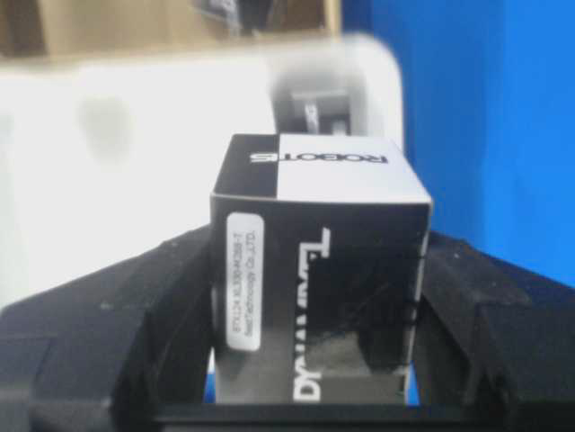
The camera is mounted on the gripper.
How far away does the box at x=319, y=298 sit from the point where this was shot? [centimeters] ~11.8 centimeters
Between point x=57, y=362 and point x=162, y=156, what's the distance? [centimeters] ~33.6 centimeters
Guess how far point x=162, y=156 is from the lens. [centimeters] ~40.4 centimeters
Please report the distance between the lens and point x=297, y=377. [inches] ~4.9 inches
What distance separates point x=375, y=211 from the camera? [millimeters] ~111 millimeters
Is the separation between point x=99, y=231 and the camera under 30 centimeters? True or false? false
